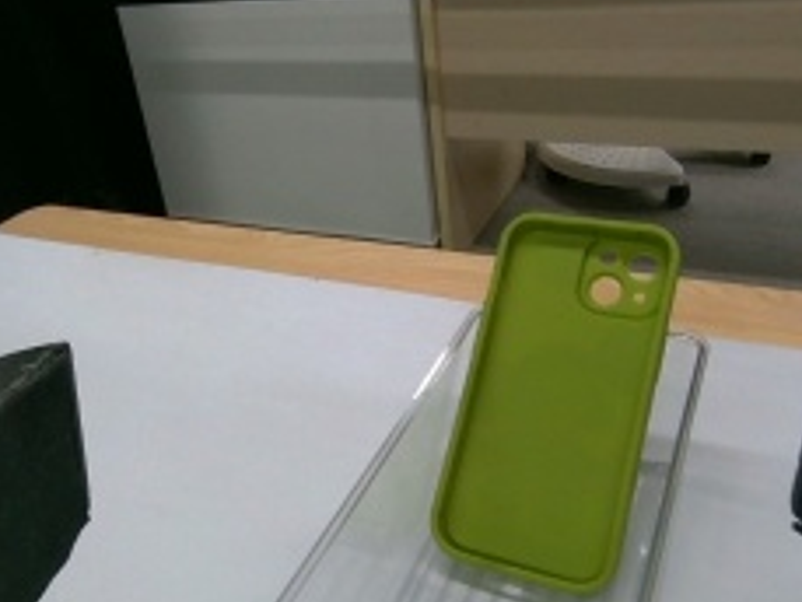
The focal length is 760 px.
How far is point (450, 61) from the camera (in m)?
1.51
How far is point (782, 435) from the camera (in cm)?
35.3
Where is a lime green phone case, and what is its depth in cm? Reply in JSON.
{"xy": [569, 348], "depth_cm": 32.1}
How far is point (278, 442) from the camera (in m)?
0.40
